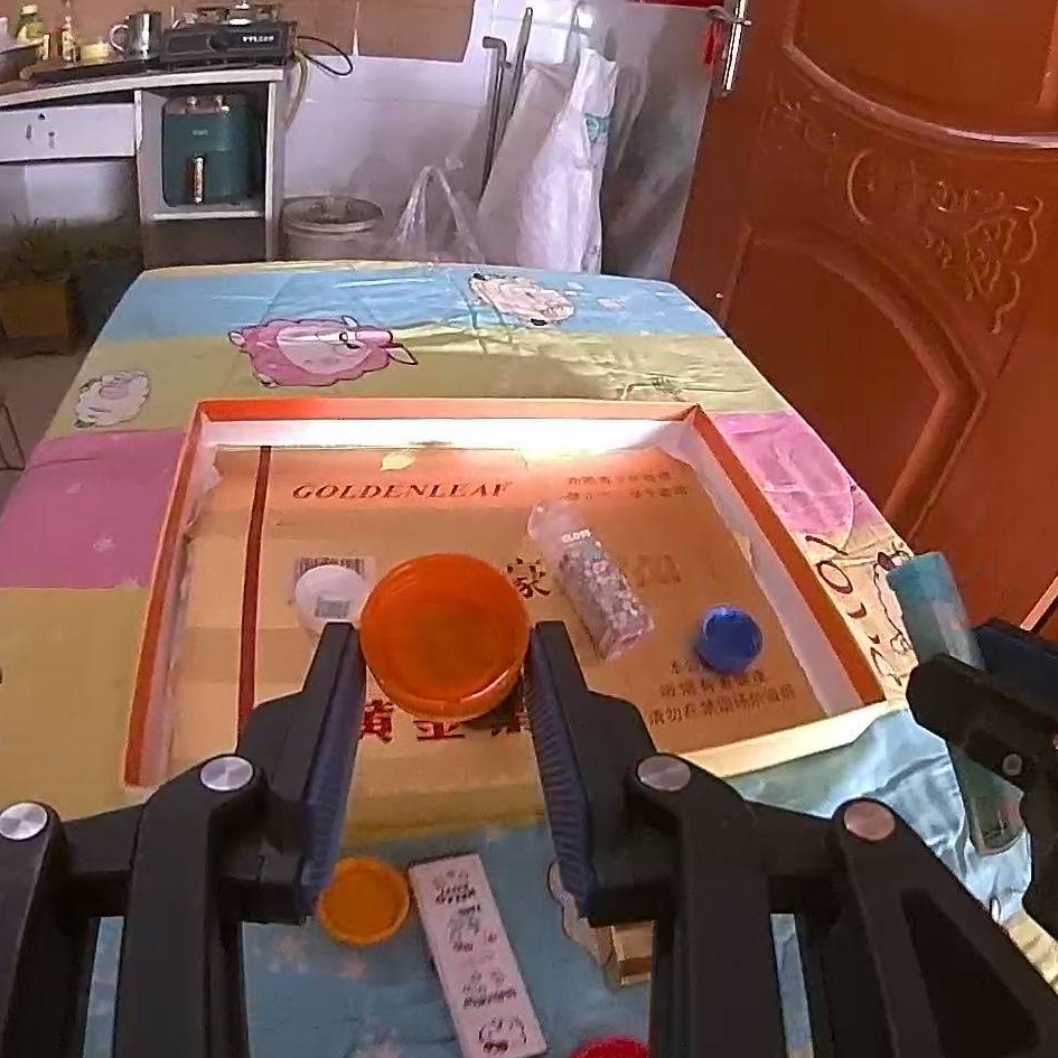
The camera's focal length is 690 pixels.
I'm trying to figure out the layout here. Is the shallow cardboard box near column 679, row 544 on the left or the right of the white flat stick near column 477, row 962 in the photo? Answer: right
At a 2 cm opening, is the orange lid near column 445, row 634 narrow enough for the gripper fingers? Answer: nope
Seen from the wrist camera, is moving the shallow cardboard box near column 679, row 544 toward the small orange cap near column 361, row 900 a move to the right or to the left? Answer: left
